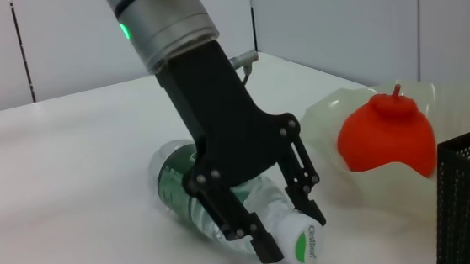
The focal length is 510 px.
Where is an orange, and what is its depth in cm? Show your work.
Pixel: (387, 139)
Edge pixels: (343, 125), (433, 132)
Size in pixels = sqrt((433 - 343)**2 + (132 - 125)**2) = 90 px
Real size ~ 7.8 cm
Depth = focal length * real size / size in pixels = 510 * 7.8 / 90 = 44.2 cm
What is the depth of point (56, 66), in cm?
84.5
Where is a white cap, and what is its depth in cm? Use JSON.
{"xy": [303, 245], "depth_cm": 31.5}
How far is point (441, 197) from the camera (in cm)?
28.7
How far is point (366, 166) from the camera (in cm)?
44.4
